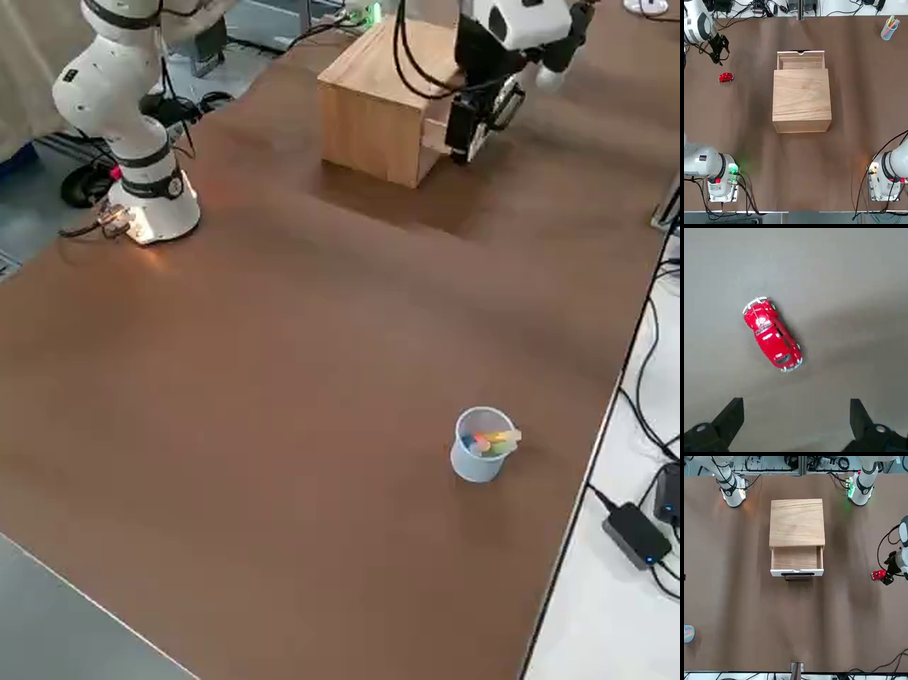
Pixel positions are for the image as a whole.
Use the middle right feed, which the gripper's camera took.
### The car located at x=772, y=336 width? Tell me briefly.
The physical width of the car located at x=772, y=336 comes out to 1.8 in.

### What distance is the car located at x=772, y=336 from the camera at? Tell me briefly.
Looking through the camera, the car located at x=772, y=336 is about 9.8 in away.

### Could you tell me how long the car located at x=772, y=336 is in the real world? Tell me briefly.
Lengthwise, the car located at x=772, y=336 comes in at around 4.6 in.

